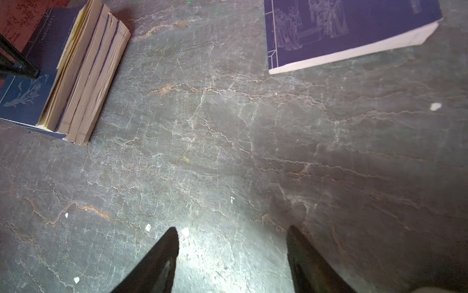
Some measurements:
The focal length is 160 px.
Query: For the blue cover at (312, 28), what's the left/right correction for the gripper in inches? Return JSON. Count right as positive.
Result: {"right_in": 3.3}
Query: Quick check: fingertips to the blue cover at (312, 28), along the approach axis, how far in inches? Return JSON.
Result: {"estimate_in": 5.5}
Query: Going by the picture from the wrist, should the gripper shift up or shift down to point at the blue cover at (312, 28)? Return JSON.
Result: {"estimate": "up"}
